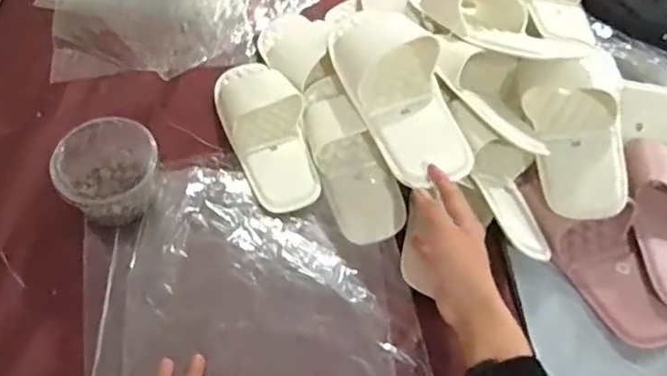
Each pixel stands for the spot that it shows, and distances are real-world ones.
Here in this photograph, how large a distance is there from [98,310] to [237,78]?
340 mm

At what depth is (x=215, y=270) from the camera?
607 millimetres

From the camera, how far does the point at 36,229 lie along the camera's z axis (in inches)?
23.75

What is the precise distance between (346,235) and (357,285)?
0.060m

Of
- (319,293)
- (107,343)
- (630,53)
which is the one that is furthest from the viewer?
(630,53)

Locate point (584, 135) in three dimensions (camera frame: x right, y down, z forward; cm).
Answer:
(26.7, -6.0, 66.4)

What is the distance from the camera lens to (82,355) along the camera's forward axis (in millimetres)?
546

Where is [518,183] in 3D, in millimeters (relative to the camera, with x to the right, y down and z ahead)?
(207, -8, 698)

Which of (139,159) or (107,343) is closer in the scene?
(107,343)

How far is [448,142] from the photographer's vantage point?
0.638 metres

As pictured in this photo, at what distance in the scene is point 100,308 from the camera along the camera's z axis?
22.47 inches

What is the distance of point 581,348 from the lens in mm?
627

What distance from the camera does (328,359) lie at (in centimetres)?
58.1

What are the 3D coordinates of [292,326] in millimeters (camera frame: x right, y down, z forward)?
(-45, 139, 597)

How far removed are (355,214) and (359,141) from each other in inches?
3.59

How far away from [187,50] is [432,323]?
0.475m

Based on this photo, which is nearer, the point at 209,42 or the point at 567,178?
the point at 567,178

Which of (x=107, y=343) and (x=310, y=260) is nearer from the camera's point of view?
(x=107, y=343)

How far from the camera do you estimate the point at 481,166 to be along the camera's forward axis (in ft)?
2.290

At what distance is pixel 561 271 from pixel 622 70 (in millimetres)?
293

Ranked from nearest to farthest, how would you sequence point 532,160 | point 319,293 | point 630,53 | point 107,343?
point 107,343 → point 319,293 → point 532,160 → point 630,53

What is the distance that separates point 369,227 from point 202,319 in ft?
0.686

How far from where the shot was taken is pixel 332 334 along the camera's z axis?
1.947 feet
